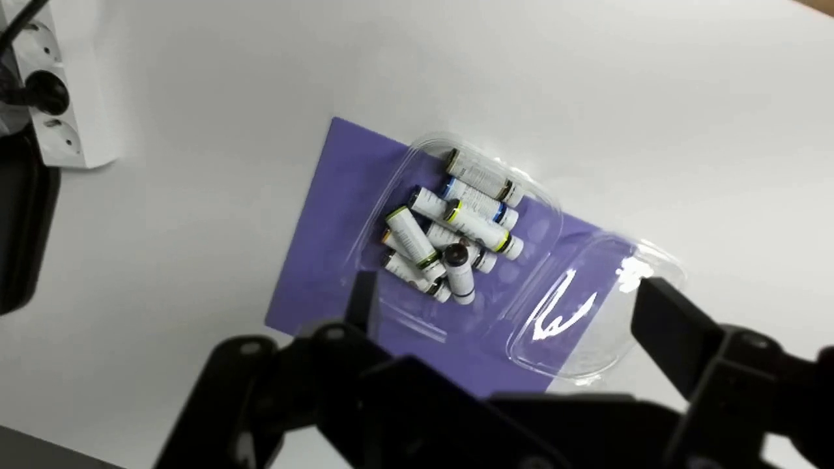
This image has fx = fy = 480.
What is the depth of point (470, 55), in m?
0.43
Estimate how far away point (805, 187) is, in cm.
45.0
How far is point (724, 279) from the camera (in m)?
0.49
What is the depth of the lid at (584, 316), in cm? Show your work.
Physical size ≈ 18.8 cm
Edges: (538, 371), (647, 242)
Size in the image = sqrt((647 - 538)^2 + (371 - 242)^2) = 169 px
Depth = focal length * physical size / size in the image = 480 * 18.8 / 169 = 53.4 cm
